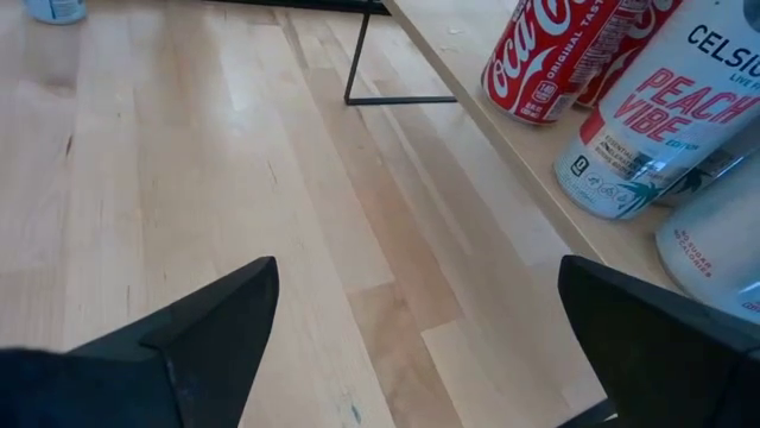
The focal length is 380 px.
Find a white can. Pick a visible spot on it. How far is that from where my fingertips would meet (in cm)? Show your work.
Where the fingertips would meet: at (415, 277), depth ≈ 10.9 cm
White can: at (682, 101), depth ≈ 17.0 cm
Ahead = object depth - fingertip depth = 17.0 - 10.9 = 6.1 cm
Right of the fingertips ≈ 12.6 cm
Down from the fingertips ≈ -6.8 cm
Total distance = sqrt(ahead^2 + right^2 + down^2) = sqrt(6.1^2 + 12.6^2 + (-6.8)^2) = 15.6 cm
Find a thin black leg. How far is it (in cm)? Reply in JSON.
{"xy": [373, 100], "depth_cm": 49.3}
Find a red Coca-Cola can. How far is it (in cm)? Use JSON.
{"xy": [563, 35], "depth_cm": 21.7}
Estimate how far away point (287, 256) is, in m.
0.32
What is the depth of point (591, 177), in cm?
21.0
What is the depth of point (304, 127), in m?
0.43
